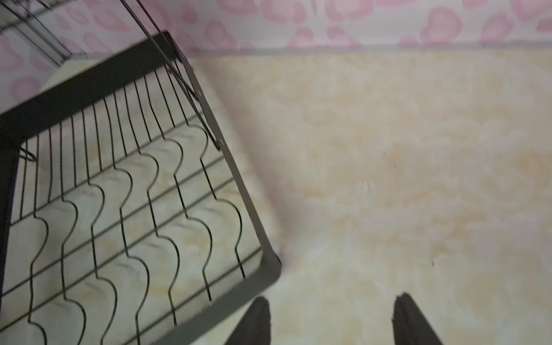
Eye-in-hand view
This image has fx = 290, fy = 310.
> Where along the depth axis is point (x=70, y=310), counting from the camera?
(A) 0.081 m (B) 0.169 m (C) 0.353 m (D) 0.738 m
C
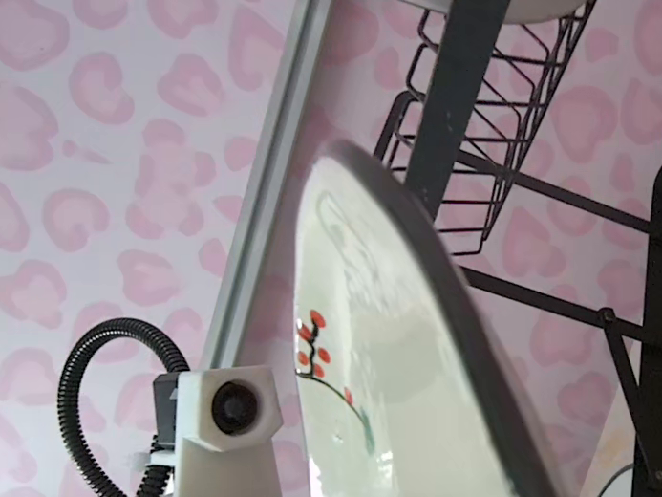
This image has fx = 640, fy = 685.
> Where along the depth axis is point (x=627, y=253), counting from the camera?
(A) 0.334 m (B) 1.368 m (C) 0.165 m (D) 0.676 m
D
